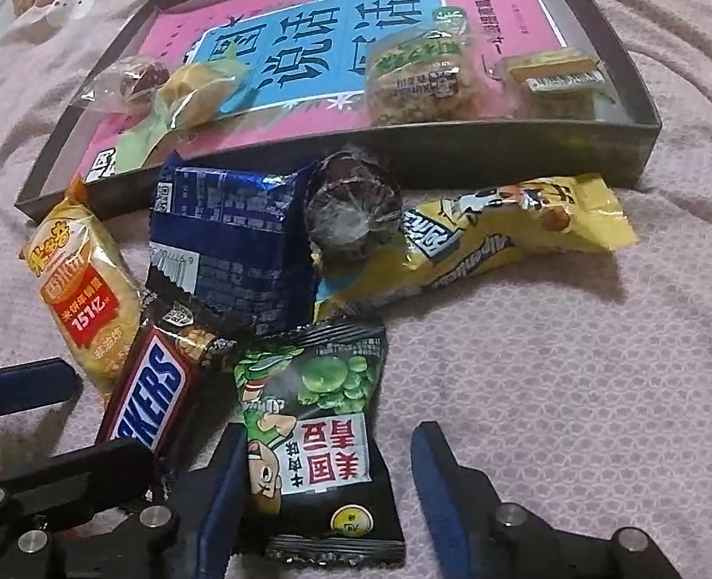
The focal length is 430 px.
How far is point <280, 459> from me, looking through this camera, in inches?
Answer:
Approximately 4.3 inches.
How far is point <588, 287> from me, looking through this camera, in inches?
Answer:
Approximately 4.9 inches.
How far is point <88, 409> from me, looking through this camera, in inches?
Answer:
Approximately 5.9 inches.
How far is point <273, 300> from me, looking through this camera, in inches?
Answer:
Approximately 5.0 inches.
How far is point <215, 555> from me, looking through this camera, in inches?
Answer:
Approximately 2.7 inches.
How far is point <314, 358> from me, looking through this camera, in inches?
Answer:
Approximately 4.9 inches.
